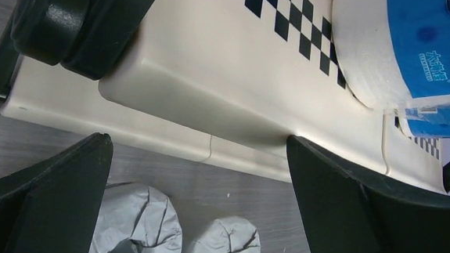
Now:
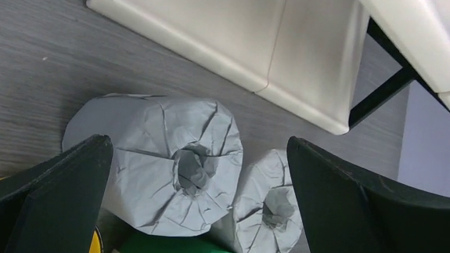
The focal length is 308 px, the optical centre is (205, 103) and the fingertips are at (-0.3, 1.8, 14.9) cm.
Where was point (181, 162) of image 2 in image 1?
out of view
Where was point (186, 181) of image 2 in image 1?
out of view
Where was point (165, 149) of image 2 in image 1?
out of view
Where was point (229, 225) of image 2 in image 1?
out of view
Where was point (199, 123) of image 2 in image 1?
[131, 218]
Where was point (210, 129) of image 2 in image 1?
[143, 222]
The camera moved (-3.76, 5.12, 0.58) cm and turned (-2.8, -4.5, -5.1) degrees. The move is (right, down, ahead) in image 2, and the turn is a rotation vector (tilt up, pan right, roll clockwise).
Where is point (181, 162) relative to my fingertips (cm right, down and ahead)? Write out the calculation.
Same point in image 1: out of view, so can't triangulate
Estimated depth ≈ 23.5 cm
Right of the camera = (x - centre x) × depth / focal length = (181 - 205) × 23.5 / 308 = -1.8 cm
Down from the camera = (y - centre y) × depth / focal length = (162 - 103) × 23.5 / 308 = 4.5 cm
From the fingertips = (right, down, depth) - fingertips = (-1.8, 4.5, 23.5) - (-0.3, 1.8, 14.9) = (-1.5, 2.7, 8.6) cm
Would the fingertips close on that exact spot? no
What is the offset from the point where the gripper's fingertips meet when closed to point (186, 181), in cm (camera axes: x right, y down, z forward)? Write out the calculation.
Same point in image 1: out of view, so can't triangulate
Estimated depth ≈ 22.4 cm
Right of the camera = (x - centre x) × depth / focal length = (186 - 205) × 22.4 / 308 = -1.4 cm
Down from the camera = (y - centre y) × depth / focal length = (181 - 103) × 22.4 / 308 = 5.7 cm
From the fingertips = (right, down, depth) - fingertips = (-1.4, 5.7, 22.4) - (-0.3, 1.8, 14.9) = (-1.1, 3.9, 7.5) cm
Would the fingertips close on that exact spot? no
